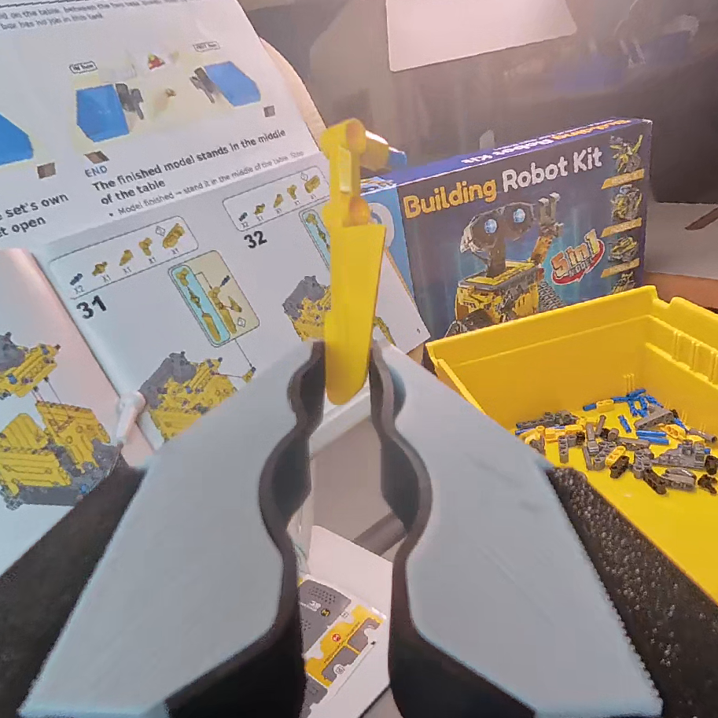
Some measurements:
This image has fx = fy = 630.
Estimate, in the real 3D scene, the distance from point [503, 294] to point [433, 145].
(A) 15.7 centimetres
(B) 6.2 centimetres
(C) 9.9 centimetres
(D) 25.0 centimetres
A
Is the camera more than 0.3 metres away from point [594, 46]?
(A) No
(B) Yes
B
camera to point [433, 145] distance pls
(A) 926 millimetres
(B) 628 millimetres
B
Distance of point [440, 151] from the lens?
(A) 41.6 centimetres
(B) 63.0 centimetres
B
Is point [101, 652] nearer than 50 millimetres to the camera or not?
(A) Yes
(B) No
B
